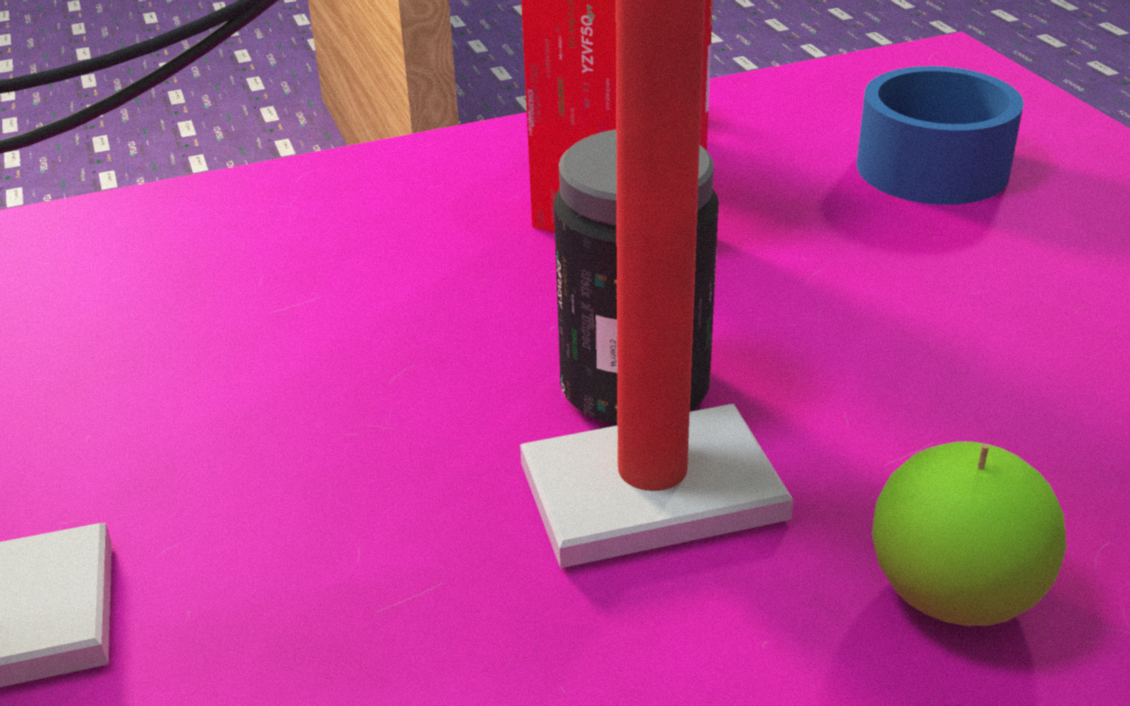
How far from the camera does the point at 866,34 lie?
2.722m

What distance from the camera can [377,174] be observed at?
81.0 centimetres

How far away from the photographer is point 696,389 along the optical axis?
59.2cm

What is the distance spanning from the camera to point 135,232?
2.487 ft

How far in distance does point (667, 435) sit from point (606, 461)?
0.139 feet

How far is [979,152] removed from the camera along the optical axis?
74.1 centimetres

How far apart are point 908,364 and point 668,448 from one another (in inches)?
6.60

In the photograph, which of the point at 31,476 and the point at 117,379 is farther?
the point at 117,379

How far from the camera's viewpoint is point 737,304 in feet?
2.227

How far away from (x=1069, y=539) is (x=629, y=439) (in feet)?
0.607

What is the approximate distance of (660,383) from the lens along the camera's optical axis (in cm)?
50.5

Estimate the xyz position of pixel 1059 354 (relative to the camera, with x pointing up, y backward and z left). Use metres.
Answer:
(-0.001, -0.634, -0.243)

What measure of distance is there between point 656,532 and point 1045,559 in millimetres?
149

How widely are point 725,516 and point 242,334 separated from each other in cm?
28.1

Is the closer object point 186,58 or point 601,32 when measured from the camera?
point 186,58

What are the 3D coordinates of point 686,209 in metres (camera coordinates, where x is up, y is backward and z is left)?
(0.052, -0.465, -0.044)

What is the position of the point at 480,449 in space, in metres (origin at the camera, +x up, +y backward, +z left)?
(-0.044, -0.586, 0.038)

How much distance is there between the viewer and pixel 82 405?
2.039 ft

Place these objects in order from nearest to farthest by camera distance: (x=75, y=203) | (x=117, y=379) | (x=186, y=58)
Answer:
(x=186, y=58)
(x=117, y=379)
(x=75, y=203)

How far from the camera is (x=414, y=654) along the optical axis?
48.8 cm

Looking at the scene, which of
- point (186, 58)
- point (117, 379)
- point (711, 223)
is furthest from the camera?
point (117, 379)

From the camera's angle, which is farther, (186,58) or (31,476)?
(31,476)

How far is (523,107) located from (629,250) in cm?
204.7
